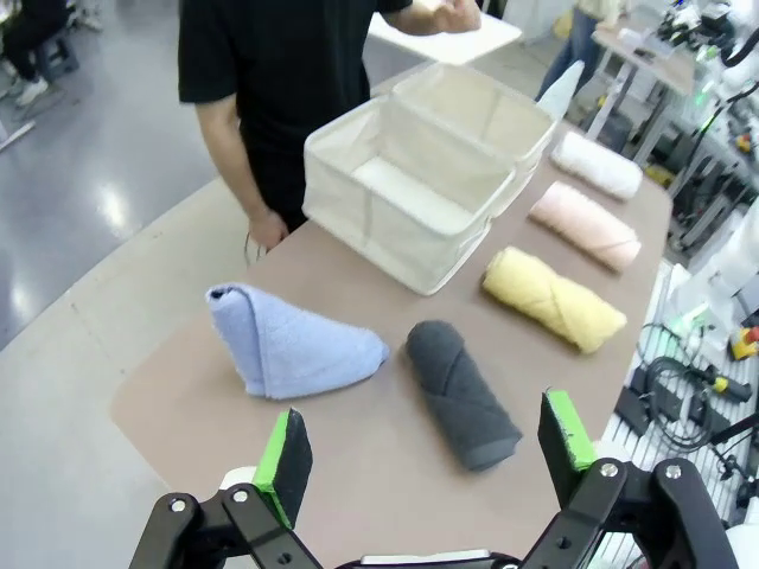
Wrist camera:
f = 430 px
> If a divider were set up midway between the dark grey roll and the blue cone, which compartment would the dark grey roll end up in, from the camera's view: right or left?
Right
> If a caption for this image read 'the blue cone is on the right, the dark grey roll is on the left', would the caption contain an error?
Yes
